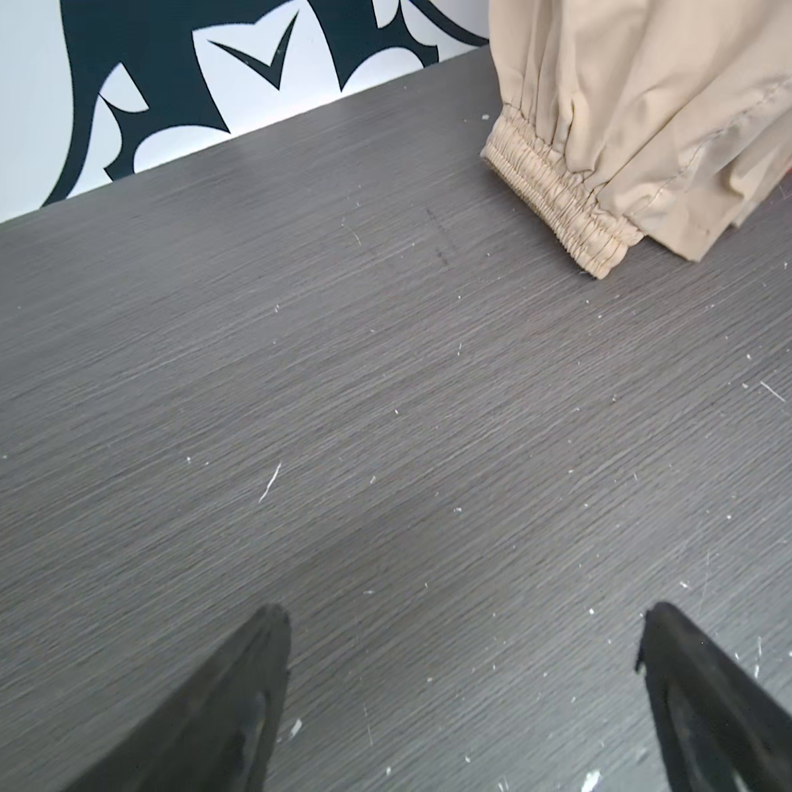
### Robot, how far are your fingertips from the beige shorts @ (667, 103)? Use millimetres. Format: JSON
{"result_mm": 301}

